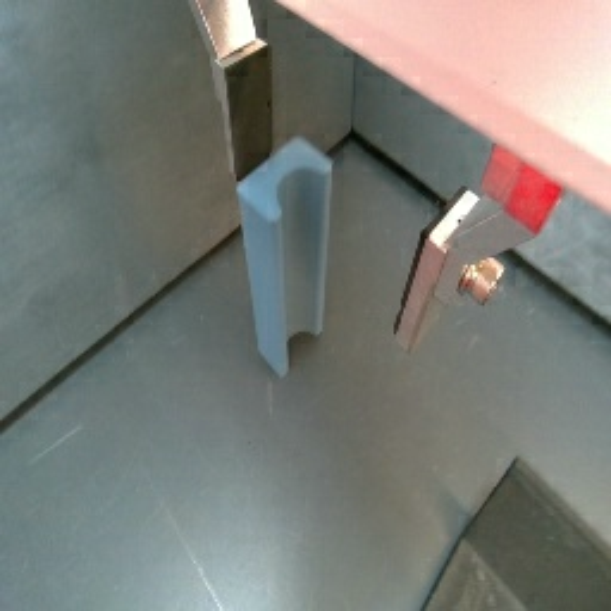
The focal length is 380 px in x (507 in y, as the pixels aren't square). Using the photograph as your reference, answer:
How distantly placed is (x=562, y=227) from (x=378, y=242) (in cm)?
12.1

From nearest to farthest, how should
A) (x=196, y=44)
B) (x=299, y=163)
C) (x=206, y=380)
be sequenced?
(x=299, y=163)
(x=206, y=380)
(x=196, y=44)

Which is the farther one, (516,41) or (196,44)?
(196,44)

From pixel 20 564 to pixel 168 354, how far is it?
0.353 ft

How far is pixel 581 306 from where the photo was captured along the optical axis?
0.812ft

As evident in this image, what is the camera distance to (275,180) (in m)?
0.16

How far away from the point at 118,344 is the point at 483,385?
0.23 metres

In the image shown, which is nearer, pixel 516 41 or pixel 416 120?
pixel 516 41

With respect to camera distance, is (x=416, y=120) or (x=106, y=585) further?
(x=416, y=120)

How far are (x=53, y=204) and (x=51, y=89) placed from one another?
4.9 centimetres

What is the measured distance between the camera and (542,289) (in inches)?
10.23

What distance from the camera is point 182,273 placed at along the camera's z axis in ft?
0.86

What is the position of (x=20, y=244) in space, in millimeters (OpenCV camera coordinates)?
(-159, -27, 212)

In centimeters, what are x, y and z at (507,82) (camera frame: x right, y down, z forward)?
(3.6, -2.9, 6.3)

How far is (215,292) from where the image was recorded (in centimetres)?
26.2

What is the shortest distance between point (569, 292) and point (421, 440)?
0.13 meters

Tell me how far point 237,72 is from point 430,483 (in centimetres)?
17.9

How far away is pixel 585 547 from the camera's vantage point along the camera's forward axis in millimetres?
157

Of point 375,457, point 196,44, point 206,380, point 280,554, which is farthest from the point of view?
point 196,44

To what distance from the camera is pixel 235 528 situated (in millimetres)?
193

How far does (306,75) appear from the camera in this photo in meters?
0.30

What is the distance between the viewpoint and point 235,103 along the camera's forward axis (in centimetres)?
11.4

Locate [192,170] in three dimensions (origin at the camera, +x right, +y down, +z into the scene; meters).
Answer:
(-0.074, -0.072, 0.260)
